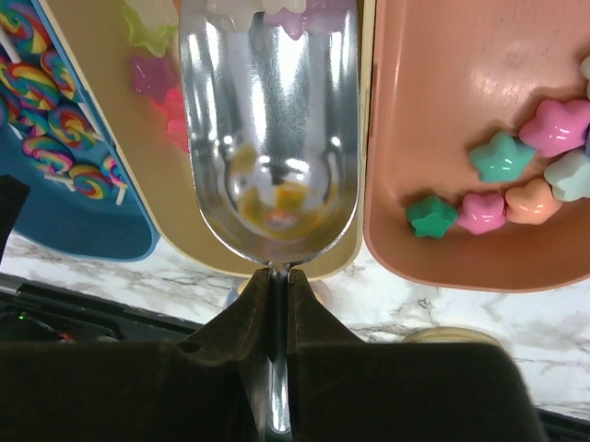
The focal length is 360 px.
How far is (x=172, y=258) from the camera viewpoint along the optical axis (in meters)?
0.28

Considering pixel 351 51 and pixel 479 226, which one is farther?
pixel 479 226

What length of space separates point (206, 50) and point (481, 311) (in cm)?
24.1

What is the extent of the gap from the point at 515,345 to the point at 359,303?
126mm

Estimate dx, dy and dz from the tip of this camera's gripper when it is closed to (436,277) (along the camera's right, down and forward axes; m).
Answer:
(0.073, 0.007, 0.025)

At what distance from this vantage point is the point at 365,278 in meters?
0.25

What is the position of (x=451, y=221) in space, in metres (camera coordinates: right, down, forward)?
(0.074, -0.001, 0.174)

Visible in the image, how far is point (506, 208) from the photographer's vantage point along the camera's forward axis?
171 mm

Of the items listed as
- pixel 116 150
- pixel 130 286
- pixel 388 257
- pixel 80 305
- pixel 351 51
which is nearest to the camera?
pixel 351 51

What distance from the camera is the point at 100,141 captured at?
195mm

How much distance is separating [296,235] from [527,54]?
0.353 ft

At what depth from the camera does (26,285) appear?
14.65 inches

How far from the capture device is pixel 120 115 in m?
0.14

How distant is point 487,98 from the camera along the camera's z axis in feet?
0.47

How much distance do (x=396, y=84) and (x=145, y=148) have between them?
0.363 ft

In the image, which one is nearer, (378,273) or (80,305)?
(378,273)

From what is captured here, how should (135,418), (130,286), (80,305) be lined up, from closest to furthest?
(135,418) → (130,286) → (80,305)

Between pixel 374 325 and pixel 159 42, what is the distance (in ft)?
0.81

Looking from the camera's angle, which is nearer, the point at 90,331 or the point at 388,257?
the point at 388,257

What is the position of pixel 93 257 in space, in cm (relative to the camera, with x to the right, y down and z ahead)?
(-12.2, 2.1, 21.5)

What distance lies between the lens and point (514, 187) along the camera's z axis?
16.7 centimetres

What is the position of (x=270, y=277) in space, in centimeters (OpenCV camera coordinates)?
(-0.9, 1.8, 12.2)

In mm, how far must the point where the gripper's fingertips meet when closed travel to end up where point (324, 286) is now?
122

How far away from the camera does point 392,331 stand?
0.30 m

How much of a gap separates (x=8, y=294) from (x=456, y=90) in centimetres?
46.3

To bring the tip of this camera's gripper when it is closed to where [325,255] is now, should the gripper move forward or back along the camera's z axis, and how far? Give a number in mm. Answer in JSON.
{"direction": "forward", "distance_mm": 34}

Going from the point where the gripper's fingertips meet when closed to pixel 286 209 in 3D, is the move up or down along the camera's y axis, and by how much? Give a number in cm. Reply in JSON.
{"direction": "up", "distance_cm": 2.5}
